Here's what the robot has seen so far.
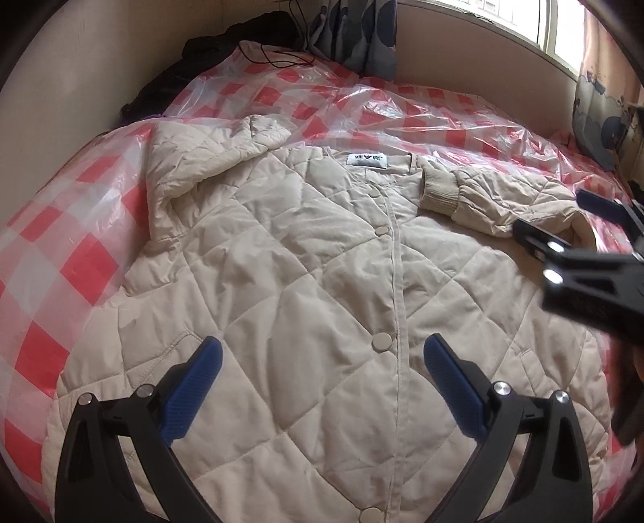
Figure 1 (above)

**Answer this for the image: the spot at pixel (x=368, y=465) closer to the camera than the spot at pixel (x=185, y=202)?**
yes

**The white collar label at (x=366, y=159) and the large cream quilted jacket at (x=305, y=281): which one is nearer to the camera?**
large cream quilted jacket

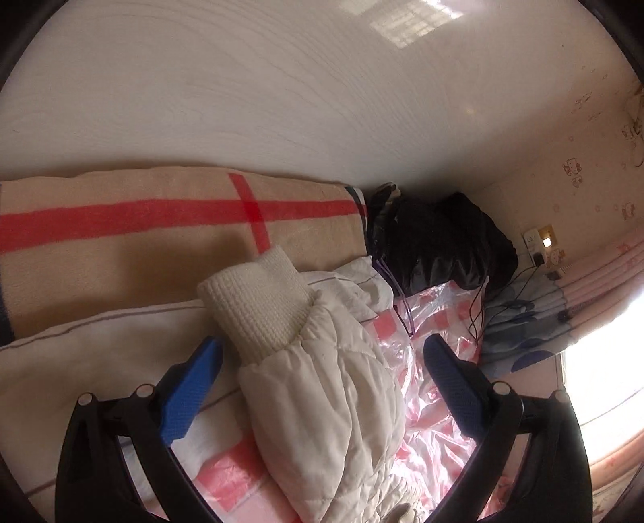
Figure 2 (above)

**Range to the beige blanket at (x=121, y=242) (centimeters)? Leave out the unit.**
10.2

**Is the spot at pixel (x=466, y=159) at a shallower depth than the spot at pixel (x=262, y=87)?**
no

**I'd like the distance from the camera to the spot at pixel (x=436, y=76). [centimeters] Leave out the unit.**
19.1

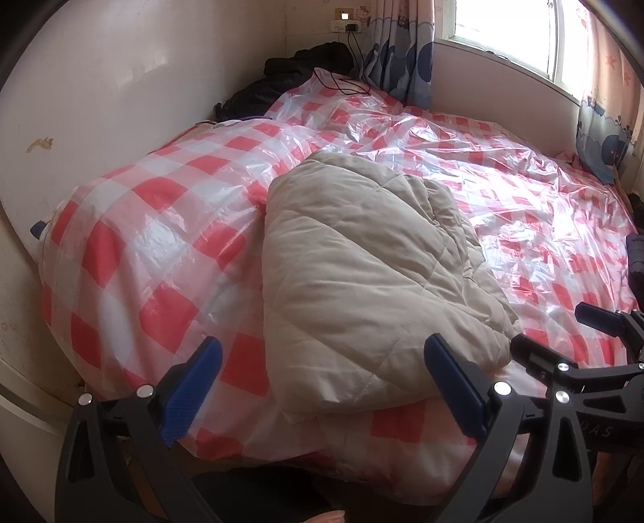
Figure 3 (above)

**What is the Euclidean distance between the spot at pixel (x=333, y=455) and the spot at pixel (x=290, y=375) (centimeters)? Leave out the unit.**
11.4

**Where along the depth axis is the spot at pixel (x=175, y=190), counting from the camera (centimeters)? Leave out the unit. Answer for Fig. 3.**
26.9

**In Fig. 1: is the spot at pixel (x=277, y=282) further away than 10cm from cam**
yes

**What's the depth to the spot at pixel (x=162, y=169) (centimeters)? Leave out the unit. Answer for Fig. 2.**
13.8

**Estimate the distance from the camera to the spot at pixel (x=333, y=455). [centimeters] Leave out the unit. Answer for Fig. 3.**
19.3

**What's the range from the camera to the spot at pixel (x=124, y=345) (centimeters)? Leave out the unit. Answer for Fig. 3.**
17.9

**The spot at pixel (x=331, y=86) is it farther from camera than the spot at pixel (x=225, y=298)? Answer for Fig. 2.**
yes

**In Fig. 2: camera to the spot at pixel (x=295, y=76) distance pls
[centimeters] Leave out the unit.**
15.2

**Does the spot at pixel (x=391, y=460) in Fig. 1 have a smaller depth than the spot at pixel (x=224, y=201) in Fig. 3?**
yes

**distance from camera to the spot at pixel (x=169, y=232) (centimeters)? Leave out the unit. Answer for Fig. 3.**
24.4

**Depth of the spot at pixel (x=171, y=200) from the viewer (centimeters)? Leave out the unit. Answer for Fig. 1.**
26.9

